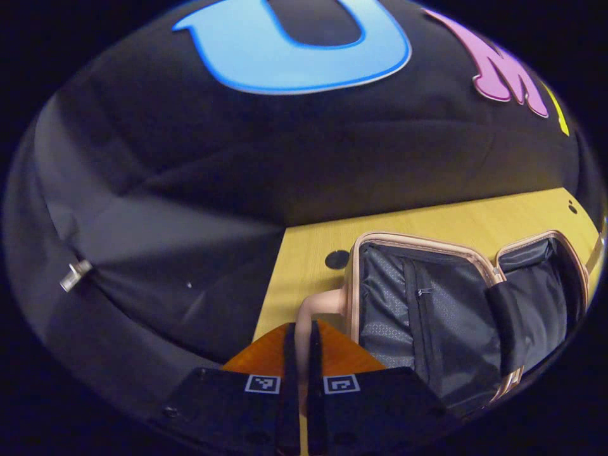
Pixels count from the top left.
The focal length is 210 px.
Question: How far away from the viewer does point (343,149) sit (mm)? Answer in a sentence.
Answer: From the viewpoint of this photo, point (343,149) is 305 millimeters away.

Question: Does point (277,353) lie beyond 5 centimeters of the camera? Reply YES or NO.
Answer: YES.

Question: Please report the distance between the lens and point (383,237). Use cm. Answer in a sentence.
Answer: Relative to the camera, point (383,237) sits at a depth of 19.8 centimeters.

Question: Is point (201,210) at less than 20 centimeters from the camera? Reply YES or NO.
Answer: NO.

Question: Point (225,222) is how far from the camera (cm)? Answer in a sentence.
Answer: The estimated depth of point (225,222) from the camera is 41.7 centimeters.

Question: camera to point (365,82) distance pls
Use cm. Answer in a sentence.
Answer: Looking through the camera, point (365,82) is about 21.2 centimeters away.

